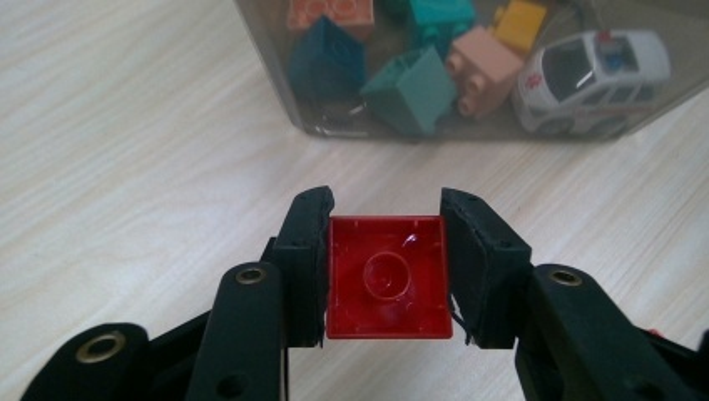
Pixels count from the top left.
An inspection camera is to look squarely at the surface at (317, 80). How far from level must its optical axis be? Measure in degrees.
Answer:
approx. 3 deg
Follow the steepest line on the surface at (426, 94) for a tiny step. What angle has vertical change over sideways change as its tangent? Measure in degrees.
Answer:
approx. 89 deg
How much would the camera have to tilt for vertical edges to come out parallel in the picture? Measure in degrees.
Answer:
approx. 67 deg
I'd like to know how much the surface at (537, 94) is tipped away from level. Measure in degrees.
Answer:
approx. 42 deg
